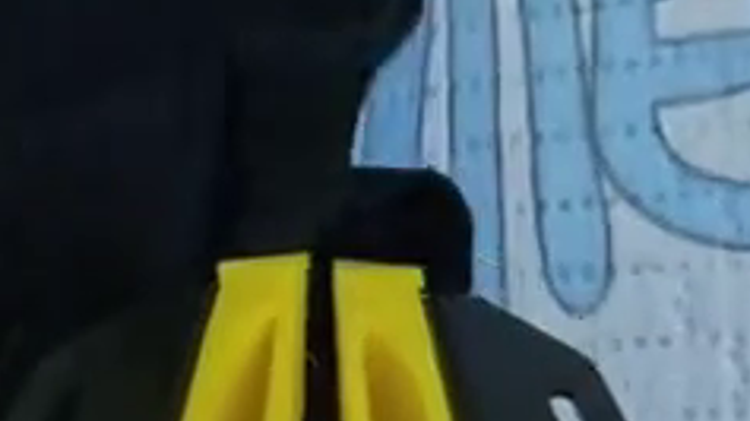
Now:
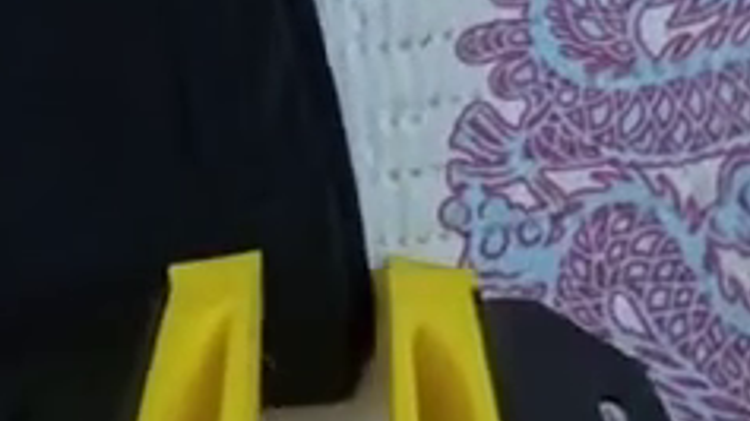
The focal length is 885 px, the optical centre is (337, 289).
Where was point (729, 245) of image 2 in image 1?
out of view
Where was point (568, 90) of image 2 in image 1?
out of view
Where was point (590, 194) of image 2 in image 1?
out of view
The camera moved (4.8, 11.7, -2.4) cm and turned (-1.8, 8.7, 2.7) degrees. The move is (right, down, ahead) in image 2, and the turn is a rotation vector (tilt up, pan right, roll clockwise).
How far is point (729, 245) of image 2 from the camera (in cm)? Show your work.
In image 1: out of view, so can't triangulate
Depth by eye ≈ 15.3 cm
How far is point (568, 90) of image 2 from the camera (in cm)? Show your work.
In image 1: out of view, so can't triangulate
Depth by eye ≈ 16.3 cm
